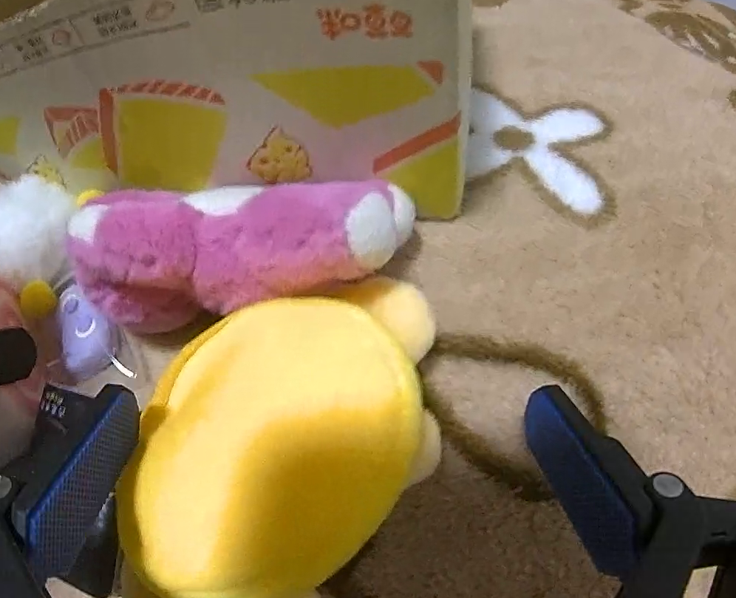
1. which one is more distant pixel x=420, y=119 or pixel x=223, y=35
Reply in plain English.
It would be pixel x=420, y=119.
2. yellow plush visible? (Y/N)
Y
